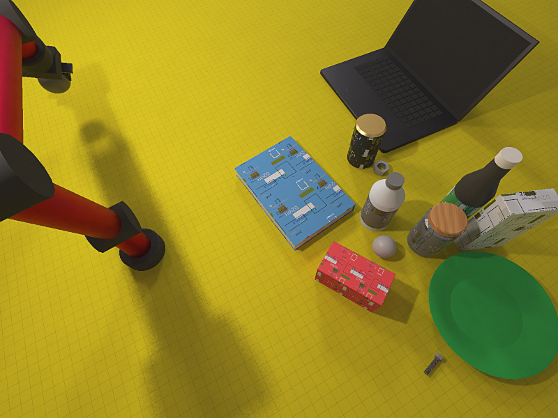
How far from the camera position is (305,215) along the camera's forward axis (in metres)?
0.64

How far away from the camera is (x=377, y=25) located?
38.83 inches

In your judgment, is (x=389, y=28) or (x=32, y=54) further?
(x=389, y=28)

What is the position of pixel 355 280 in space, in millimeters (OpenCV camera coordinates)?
(135, 127, 530)

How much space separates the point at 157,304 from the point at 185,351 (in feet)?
0.36

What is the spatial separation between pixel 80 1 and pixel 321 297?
1383 mm

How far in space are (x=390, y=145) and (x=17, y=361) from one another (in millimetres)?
907

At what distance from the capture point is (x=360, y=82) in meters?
0.85

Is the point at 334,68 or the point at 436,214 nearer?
the point at 436,214

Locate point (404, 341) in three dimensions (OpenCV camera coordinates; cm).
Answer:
(23.2, 24.4, 55.0)

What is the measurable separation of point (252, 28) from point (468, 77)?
0.68 meters

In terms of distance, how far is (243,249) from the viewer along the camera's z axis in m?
0.65

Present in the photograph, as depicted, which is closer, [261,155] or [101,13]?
[261,155]

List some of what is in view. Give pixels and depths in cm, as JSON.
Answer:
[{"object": "laptop", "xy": [431, 68], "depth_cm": 80.7}, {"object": "ball", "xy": [383, 246], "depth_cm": 59.0}, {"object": "can", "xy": [366, 140], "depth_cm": 63.4}, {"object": "nut", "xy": [381, 165], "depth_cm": 72.2}]

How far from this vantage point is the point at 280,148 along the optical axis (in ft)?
2.40

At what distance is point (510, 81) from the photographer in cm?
84.4

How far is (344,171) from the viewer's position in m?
0.73

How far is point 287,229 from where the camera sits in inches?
24.83
